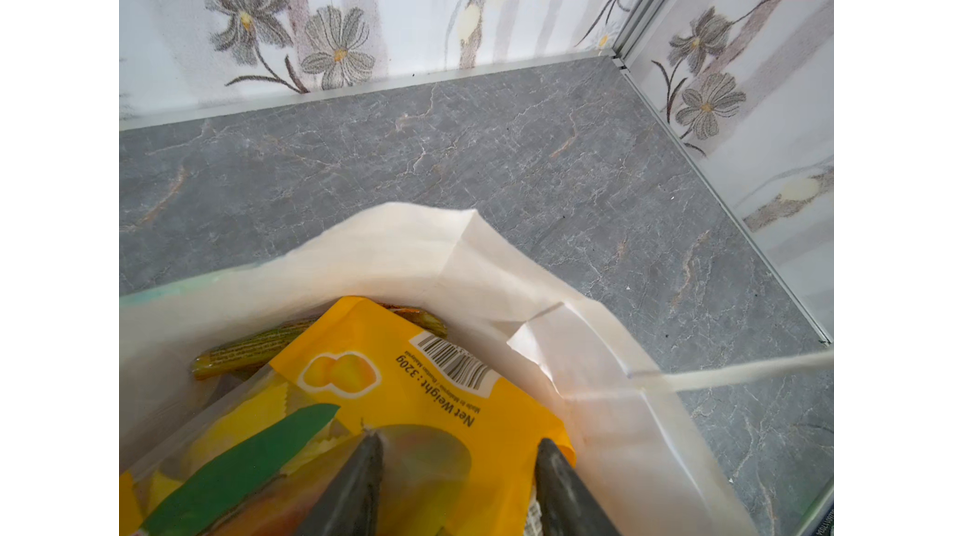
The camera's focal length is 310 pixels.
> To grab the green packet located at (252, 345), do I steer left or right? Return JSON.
{"value": "left"}
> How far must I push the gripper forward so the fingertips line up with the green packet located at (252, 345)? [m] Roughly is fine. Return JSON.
{"value_m": 0.06}
